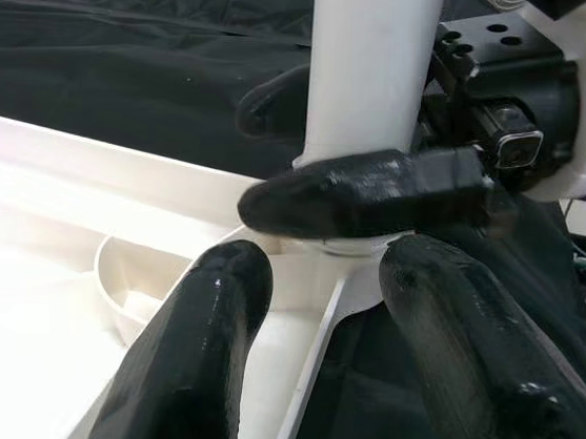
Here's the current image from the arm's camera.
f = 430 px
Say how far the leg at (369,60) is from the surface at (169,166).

Estimated: 114 mm.

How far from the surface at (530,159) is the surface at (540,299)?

About 147 mm, straight-line.

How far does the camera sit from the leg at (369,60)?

Looks like 130 mm.

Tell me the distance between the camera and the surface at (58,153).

226 mm.

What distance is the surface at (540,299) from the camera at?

The camera is 242 mm from the surface at (540,299).

